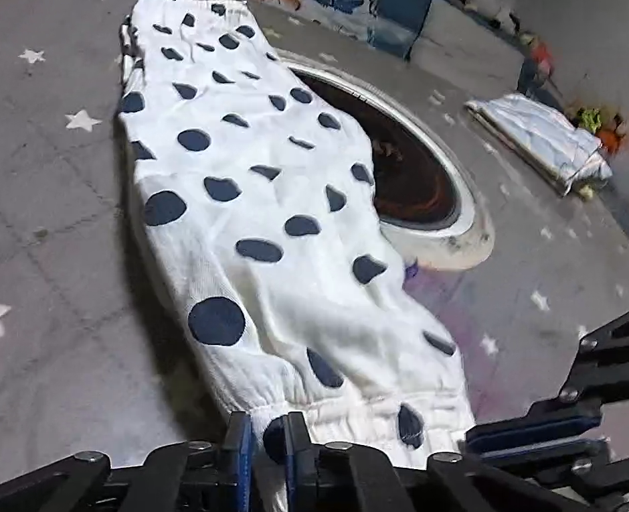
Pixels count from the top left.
<question>Checking: how far is the round inset hotplate at column 417, row 181 from my camera right now?</question>
<answer>roughly 449 mm</answer>
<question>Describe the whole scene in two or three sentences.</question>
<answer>A white cloth garment with dark navy spots is stretched out in front of a black gripper, on a grey surface with pale stars. Beside it is a dark round object with a pale rim. A folded pale cloth and some colourful items are in the background.</answer>
<question>Tell me the distance from the viewpoint to the folded cloth at column 538, row 135.</question>
<answer>roughly 685 mm</answer>
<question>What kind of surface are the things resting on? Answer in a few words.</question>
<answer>A grey surface with pale stars</answer>
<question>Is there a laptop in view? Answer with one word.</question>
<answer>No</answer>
